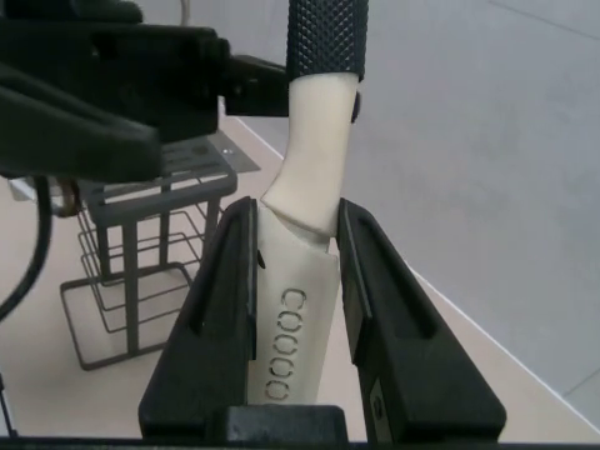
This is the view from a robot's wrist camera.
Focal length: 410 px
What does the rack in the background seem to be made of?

It seems to be made of metal wire and bars.

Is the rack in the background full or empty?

The rack looks empty.

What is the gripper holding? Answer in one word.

Handle

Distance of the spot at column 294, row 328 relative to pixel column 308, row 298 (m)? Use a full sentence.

The straight-line distance between pixel column 308, row 298 and the spot at column 294, row 328 is 0.010 m.

